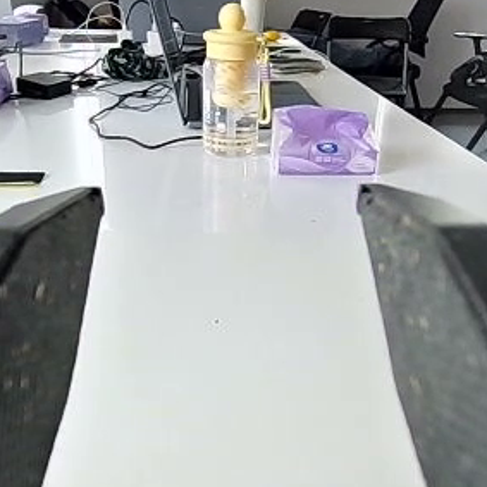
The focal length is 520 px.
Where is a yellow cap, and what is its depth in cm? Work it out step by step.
Pixel: (229, 43)
Edges: (230, 4), (230, 59)
Size in pixels = 59 - 4 = 55 px
True size ≈ 6.5 cm
Depth = focal length · true size / size in pixels = 520 · 6.5 / 55 = 61.5 cm
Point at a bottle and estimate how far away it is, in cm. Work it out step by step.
Pixel: (229, 83)
Edges: (231, 4), (231, 155)
Size in pixels = 155 - 4 = 151 px
True size ≈ 18.5 cm
Depth = focal length · true size / size in pixels = 520 · 18.5 / 151 = 63.7 cm
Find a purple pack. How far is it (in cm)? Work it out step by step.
Pixel: (317, 140)
Edges: (272, 140), (374, 140)
Size in pixels = 374 - 272 = 102 px
True size ≈ 12.0 cm
Depth = focal length · true size / size in pixels = 520 · 12.0 / 102 = 61.2 cm
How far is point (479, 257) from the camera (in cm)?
6.6
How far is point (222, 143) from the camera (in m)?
0.666
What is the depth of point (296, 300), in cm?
37.9
